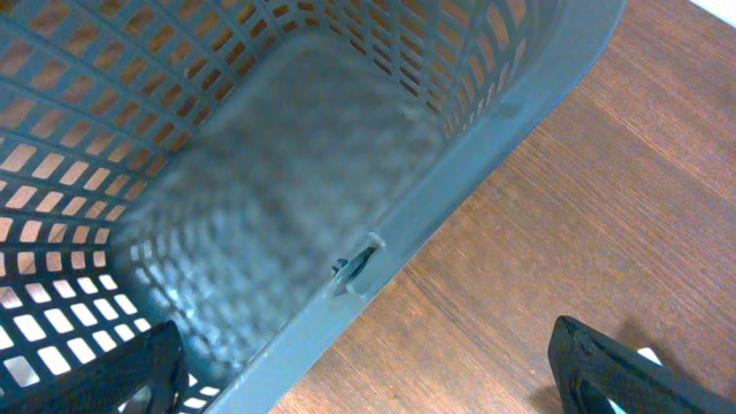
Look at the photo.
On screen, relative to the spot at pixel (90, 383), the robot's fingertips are higher.
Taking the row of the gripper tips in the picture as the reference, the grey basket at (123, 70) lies above it.
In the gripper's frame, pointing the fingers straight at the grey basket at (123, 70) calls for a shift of 20 centimetres to the left and 4 centimetres up.
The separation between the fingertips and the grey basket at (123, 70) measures 31 centimetres.
